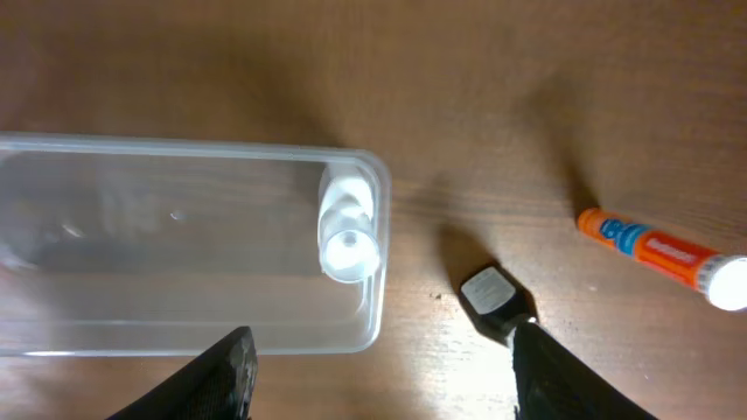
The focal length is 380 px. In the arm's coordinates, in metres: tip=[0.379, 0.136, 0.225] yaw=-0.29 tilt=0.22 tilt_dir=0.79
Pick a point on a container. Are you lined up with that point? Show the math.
Container: at (159, 235)
Going straight down, the gripper lands at: (349, 230)
Error right in the image ≈ -0.158 m
Error up in the image ≈ -0.041 m
Image right, in the arm's axes = (cos(yaw), sin(yaw)) = (cos(-0.29), sin(-0.29)) = (0.958, -0.286)
Image up, in the arm's axes = (-sin(yaw), cos(yaw)) = (0.286, 0.958)
Move = error right × image right + error up × image up = -0.158 × (0.958, -0.286) + (-0.041) × (0.286, 0.958) = (-0.163, 0.006) m
Goal = tip + move = (0.379, 0.136) + (-0.163, 0.006) = (0.216, 0.142) m
Length of the move = √((-0.163)² + 0.006²) = 0.163 m
Lined up (within 0.02 m)? 0.163 ≥ 0.02, so no
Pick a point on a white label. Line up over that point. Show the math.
White label: at (488, 291)
Going straight down, the gripper lands at: (349, 230)
Error right in the image ≈ 0.120 m
Error up in the image ≈ -0.085 m
Image right, in the arm's axes = (cos(yaw), sin(yaw)) = (cos(-0.29), sin(-0.29)) = (0.958, -0.286)
Image up, in the arm's axes = (-sin(yaw), cos(yaw)) = (0.286, 0.958)
Move = error right × image right + error up × image up = 0.120 × (0.958, -0.286) + (-0.085) × (0.286, 0.958) = (0.091, -0.116) m
Goal = tip + move = (0.379, 0.136) + (0.091, -0.116) = (0.470, 0.020) m
Length of the move = √(0.091² + (-0.116)²) = 0.147 m
Already lined up (within 0.02 m)? 0.147 ≥ 0.02, so no
